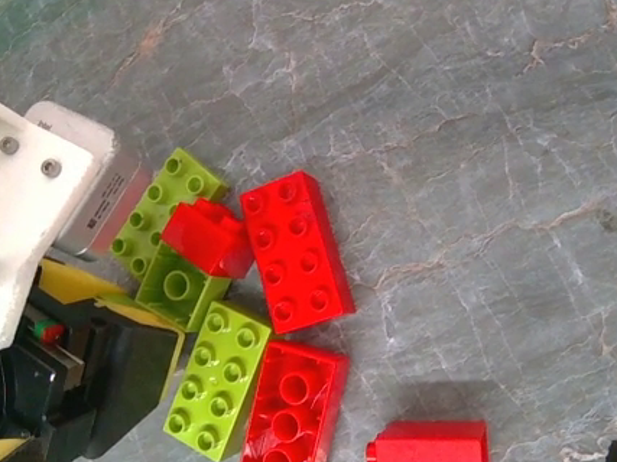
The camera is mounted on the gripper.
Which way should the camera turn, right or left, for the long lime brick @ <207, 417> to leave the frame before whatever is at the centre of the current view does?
right

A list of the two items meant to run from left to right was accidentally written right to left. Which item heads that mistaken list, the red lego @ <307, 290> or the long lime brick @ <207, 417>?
the red lego

